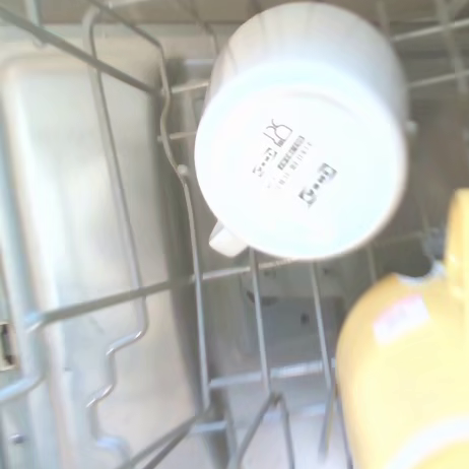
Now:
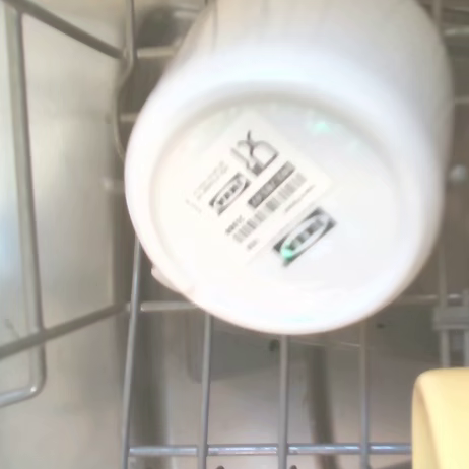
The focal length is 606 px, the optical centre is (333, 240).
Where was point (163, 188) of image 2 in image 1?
[221, 166]
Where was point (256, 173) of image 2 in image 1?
[280, 146]
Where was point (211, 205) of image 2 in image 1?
[254, 172]
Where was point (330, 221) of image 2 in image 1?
[333, 171]
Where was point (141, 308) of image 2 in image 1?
[203, 277]
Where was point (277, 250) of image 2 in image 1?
[301, 196]
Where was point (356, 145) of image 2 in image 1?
[342, 116]
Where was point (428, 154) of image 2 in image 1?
[390, 115]
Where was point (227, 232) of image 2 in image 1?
[267, 188]
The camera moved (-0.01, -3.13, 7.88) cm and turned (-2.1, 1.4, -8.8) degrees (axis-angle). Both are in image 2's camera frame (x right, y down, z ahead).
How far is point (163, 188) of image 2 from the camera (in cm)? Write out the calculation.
Same point in image 1: (221, 166)
Lens distortion: small
Corrected for the turn = (221, 166) rotated by (2.1, -1.4, 8.8) degrees = (220, 125)
Parallax in y = 125 − 188 = -63 px
Pixels from centre = 125 − 240 = -115 px
Depth = (focal length × move down − pixels from centre × move ahead) / parallax = (606 × (-3.13) − (-115) × 7.88) / (-63) = (-1896.78 − (-906.2)) / (-63) = -990.58 / (-63) = 15.7 cm
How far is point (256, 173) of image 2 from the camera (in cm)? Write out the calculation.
Same point in image 1: (280, 146)
Lens distortion: small
Corrected for the turn = (280, 146) rotated by (2.1, -1.4, 8.8) degrees = (282, 115)
Parallax in y = 115 − 173 = -58 px
Pixels from centre = 115 − 240 = -125 px
Depth = (focal length × move down − pixels from centre × move ahead) / parallax = (606 × (-3.13) − (-125) × 7.88) / (-58) = (-1896.78 − (-985)) / (-58) = -911.78 / (-58) = 15.7 cm
